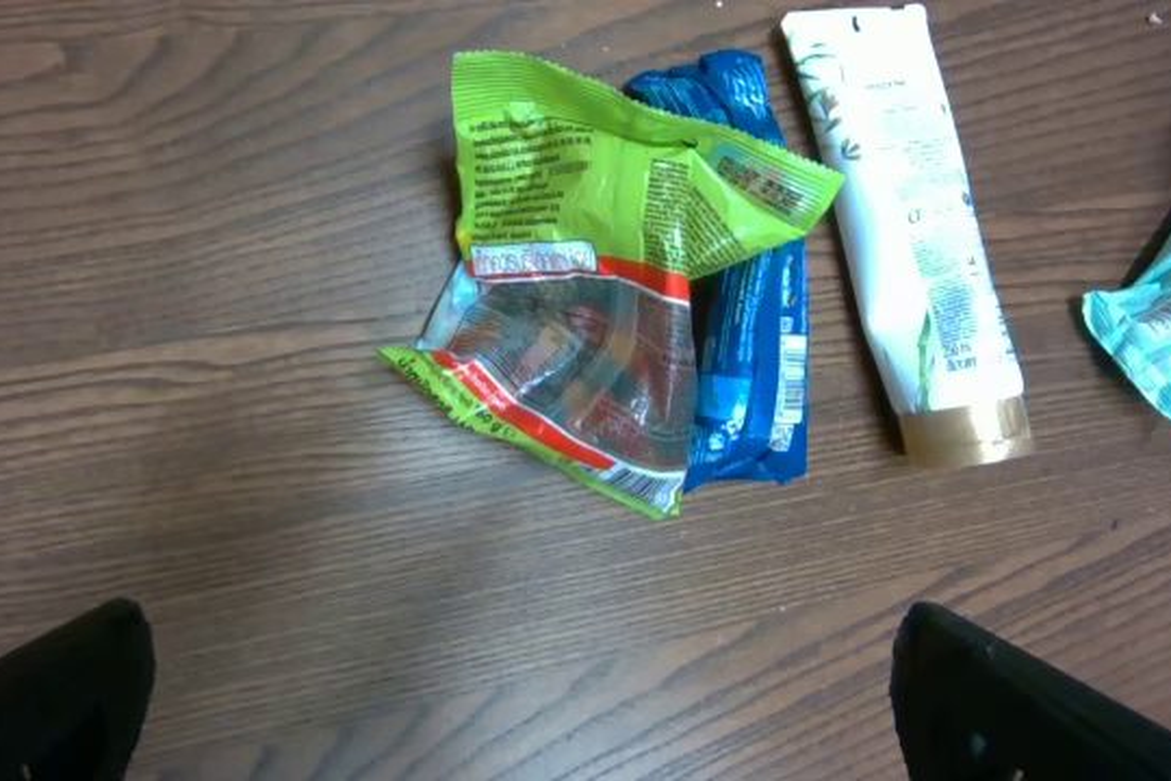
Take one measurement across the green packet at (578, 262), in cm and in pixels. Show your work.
Physical size ~ 12.9 cm
Endpoints: (494, 434), (654, 109)
Size in the image = sqrt((654 - 494)**2 + (434 - 109)**2) = 362 px
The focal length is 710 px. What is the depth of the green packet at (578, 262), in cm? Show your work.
Distance from the camera = focal length * physical size / size in the image = 710 * 12.9 / 362 = 25.3 cm
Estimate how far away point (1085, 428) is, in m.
0.348
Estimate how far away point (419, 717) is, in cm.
28.7
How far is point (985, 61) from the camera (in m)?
0.346
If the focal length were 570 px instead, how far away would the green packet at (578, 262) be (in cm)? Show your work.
Distance from the camera = focal length * physical size / size in the image = 570 * 12.9 / 362 = 20.3 cm
